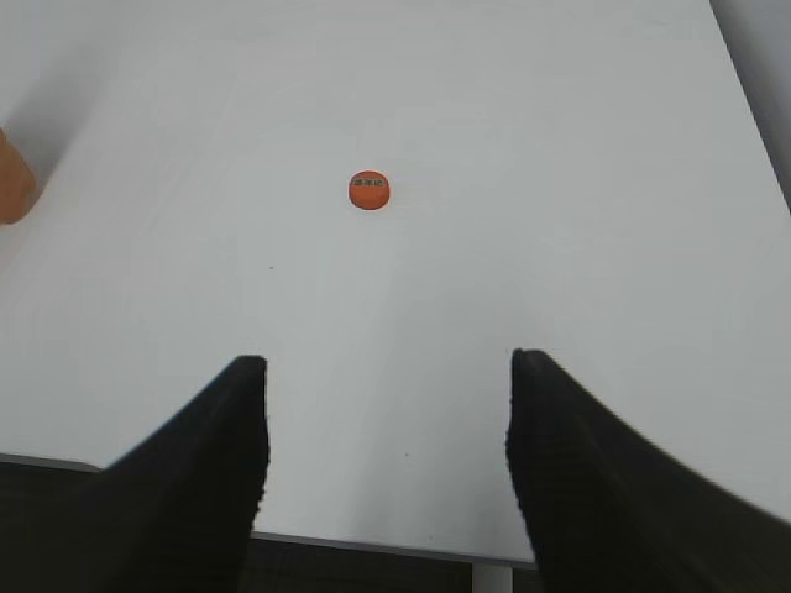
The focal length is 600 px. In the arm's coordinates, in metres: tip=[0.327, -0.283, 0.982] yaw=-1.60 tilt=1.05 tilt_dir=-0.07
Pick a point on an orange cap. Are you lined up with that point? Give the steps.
Orange cap: at (368, 188)
Going straight down, the gripper lands at: (358, 584)
Gap right in the picture ~ 0.004 m
Gap up in the picture ~ 0.250 m
Picture right, in the arm's axes = (cos(yaw), sin(yaw)) = (cos(-1.60), sin(-1.60)) = (-0.029, -1.000)
Picture up, in the arm's axes = (-sin(yaw), cos(yaw)) = (1.000, -0.029)
Move = gap right * picture right + gap up * picture up = 0.004 * (-0.029, -1.000) + 0.250 * (1.000, -0.029) = (0.250, -0.011) m
Target = tip + move = (0.327, -0.283) + (0.250, -0.011) = (0.577, -0.294) m
Distance to move = sqrt(0.250**2 + (-0.011)**2) = 0.250 m
Lined up (within 0.02 m)? 0.250 >= 0.02, so no
